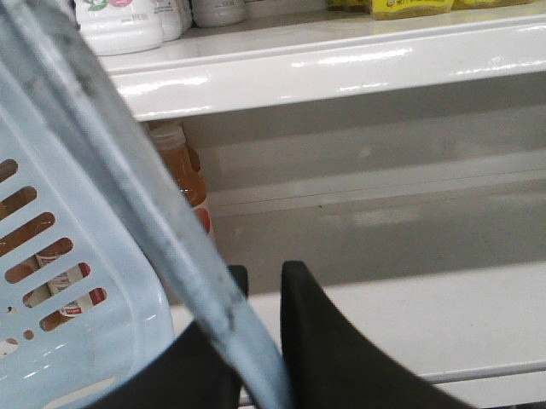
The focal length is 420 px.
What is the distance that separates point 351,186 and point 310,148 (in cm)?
9.6

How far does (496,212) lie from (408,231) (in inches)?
5.04

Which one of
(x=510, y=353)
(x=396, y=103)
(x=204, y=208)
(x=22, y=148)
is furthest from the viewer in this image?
(x=396, y=103)

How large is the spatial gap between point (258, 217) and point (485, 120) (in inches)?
14.31

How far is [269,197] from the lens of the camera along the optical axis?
2.194 feet

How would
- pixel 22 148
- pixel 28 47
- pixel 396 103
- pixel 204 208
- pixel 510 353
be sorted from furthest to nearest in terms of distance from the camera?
pixel 396 103 > pixel 204 208 > pixel 510 353 > pixel 22 148 > pixel 28 47

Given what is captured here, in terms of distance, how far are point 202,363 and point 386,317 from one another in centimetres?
40.4

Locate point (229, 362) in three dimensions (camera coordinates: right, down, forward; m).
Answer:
(-0.005, 0.030, 0.073)

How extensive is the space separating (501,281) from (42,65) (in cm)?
51.0

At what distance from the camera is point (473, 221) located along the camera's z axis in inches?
22.61

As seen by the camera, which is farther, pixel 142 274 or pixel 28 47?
pixel 142 274

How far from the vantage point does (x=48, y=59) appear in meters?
0.064

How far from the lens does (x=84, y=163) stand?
7.0cm

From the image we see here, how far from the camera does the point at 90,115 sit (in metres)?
0.067

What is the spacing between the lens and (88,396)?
9.63 inches

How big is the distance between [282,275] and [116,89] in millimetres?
63

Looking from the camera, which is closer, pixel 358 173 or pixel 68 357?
pixel 68 357

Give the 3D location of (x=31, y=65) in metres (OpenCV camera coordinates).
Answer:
(-0.034, -0.018, 0.064)

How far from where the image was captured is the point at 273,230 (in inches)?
24.28

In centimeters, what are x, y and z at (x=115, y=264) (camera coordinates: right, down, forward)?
(-8.0, 4.2, 23.5)

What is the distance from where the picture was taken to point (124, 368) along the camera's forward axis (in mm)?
249

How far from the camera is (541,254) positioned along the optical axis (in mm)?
496
